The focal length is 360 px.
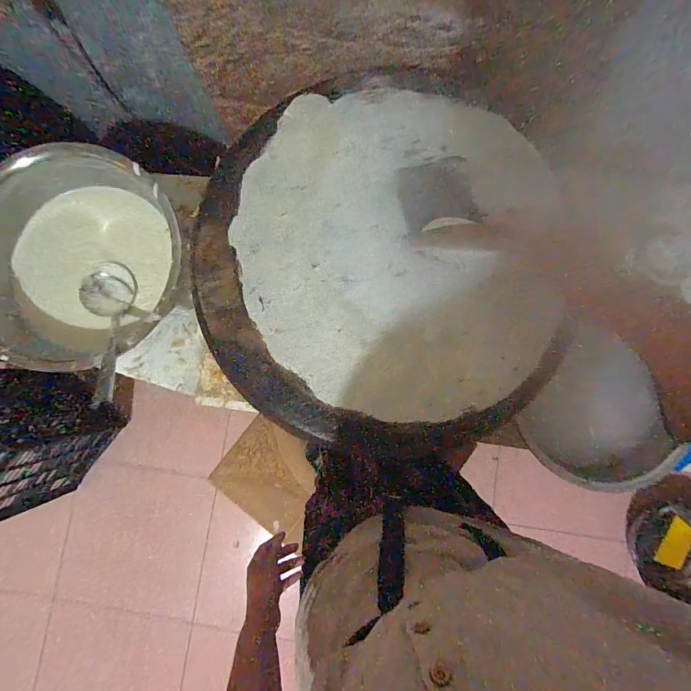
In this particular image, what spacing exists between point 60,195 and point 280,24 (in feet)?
1.534

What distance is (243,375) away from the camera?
0.478 m

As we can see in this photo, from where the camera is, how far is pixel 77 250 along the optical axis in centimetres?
66.7

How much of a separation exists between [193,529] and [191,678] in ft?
1.293

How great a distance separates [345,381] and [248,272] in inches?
7.63

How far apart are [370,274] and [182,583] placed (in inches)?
46.28

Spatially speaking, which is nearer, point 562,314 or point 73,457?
point 562,314

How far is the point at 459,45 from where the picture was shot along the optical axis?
0.512 m

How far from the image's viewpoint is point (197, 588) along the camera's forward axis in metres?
1.127

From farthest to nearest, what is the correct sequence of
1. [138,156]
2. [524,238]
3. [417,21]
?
[138,156], [417,21], [524,238]

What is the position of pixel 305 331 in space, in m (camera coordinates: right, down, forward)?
(-0.052, -0.018, 0.480)

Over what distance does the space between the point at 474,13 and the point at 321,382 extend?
529mm

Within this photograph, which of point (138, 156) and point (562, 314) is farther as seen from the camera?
point (138, 156)

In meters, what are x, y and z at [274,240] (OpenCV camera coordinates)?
(-0.095, -0.141, 0.486)

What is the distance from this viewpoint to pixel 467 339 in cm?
48.4

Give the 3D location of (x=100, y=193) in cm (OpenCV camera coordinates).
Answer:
(-47.0, -29.2, 69.7)

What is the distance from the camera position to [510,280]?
47.8 centimetres

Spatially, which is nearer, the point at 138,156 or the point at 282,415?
the point at 282,415

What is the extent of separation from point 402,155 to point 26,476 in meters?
1.042

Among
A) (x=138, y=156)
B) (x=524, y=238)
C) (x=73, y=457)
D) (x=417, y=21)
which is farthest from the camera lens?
(x=73, y=457)

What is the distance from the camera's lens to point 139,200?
0.759 metres

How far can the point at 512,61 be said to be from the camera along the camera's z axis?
19.17 inches

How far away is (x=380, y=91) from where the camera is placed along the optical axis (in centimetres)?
51.4
